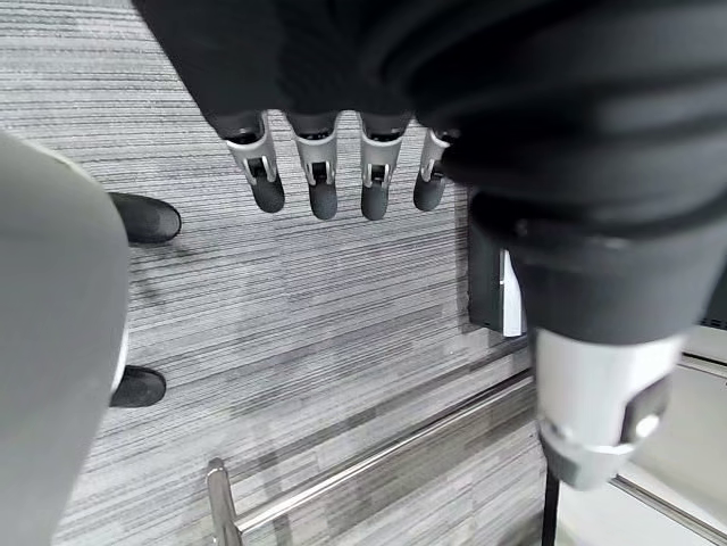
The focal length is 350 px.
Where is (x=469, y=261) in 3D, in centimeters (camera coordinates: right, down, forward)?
(23.5, -7.3, 83.7)

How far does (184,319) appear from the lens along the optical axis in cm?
56.1

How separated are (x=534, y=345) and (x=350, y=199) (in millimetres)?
632

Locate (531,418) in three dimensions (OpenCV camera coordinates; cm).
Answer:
(49.9, 39.1, 110.0)

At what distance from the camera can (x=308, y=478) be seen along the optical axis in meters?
0.731

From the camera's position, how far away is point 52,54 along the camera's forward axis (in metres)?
0.429

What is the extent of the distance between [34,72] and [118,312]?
521mm

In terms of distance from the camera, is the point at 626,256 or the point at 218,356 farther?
the point at 218,356

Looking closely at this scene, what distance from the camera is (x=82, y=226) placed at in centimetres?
10.8

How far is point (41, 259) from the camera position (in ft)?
0.297

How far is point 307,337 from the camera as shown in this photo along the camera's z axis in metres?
0.673

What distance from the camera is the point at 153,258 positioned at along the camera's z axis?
0.525 metres

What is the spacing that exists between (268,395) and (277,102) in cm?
64.4

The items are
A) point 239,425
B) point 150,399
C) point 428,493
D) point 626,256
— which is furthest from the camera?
point 428,493

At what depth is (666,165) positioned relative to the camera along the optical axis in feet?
0.109

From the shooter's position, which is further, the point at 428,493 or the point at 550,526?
the point at 550,526

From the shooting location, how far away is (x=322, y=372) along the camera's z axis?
703mm

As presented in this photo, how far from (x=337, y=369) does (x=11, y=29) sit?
66.6cm

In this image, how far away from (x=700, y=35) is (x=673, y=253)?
22 mm

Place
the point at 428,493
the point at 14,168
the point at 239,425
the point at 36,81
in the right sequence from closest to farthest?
the point at 14,168, the point at 36,81, the point at 239,425, the point at 428,493

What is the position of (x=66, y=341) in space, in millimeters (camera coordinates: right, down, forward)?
(-82, 13, 96)

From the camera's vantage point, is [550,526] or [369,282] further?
[550,526]

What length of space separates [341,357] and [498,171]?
27.54 inches
